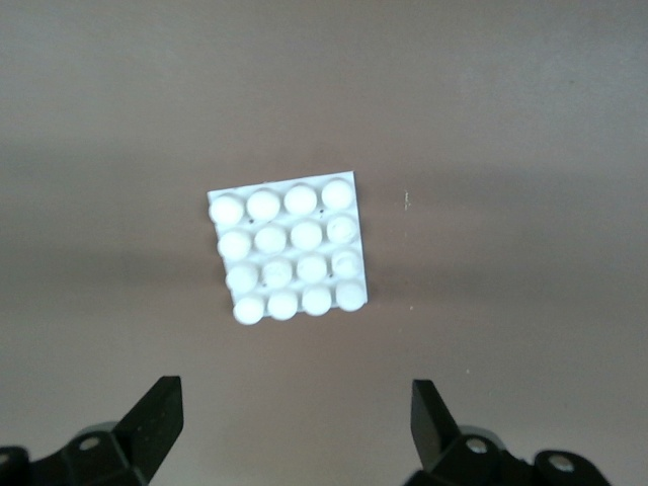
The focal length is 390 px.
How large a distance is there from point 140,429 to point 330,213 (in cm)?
25.6

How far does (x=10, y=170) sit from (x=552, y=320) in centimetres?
52.3

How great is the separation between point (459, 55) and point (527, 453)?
0.440 m

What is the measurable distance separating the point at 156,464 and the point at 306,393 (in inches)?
12.05

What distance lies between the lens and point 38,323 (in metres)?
0.380

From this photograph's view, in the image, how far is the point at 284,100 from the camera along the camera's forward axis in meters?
0.321

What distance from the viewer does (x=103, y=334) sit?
0.387 m

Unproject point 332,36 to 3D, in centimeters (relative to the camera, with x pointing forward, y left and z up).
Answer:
(30.6, -0.5, 16.3)

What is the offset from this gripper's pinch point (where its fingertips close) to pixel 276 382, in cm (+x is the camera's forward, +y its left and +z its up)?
(24.8, 4.2, -8.5)

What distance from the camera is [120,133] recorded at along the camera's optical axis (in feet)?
1.064

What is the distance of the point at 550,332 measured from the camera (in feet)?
1.314

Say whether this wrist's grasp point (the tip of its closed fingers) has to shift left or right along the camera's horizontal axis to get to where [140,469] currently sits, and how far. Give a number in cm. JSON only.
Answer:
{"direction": "left", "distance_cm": 4.6}

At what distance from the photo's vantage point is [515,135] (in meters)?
0.334

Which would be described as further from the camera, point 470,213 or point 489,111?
point 470,213

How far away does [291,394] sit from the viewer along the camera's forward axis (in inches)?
16.41

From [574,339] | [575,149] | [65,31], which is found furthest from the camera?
[574,339]

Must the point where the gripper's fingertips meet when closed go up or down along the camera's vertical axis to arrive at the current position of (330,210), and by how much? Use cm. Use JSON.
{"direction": "up", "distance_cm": 9.0}

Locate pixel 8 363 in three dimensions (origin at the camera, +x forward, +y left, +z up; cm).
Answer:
(39.4, 32.3, -12.1)

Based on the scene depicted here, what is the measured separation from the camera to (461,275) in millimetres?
377

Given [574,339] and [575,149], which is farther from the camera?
[574,339]

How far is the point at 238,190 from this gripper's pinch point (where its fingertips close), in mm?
218

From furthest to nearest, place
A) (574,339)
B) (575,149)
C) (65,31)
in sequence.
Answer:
(574,339), (575,149), (65,31)

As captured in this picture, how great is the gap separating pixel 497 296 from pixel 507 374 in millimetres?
96

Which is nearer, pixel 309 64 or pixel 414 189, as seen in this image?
pixel 309 64

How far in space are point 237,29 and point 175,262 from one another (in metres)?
0.207

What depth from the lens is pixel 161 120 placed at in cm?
32.2

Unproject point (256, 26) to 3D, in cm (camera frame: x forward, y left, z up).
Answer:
(30.2, 5.4, 16.9)
